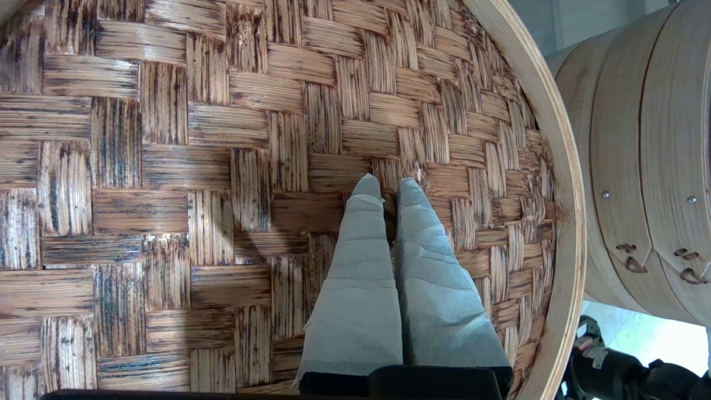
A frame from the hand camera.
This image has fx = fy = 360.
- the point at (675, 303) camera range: 0.254 meters
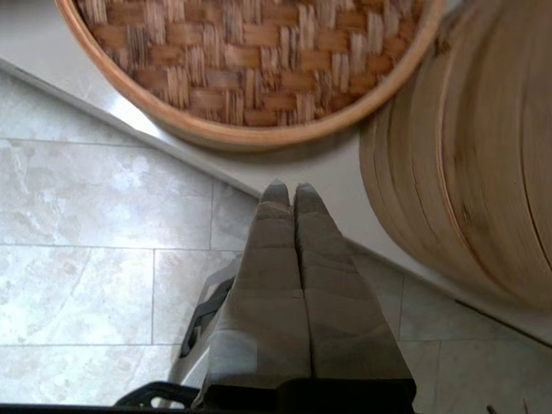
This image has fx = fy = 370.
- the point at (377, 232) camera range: 0.392 meters
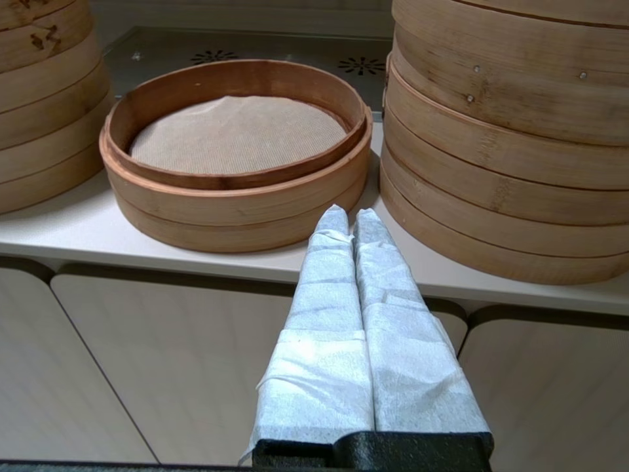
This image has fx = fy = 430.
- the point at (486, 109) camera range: 0.287 meters
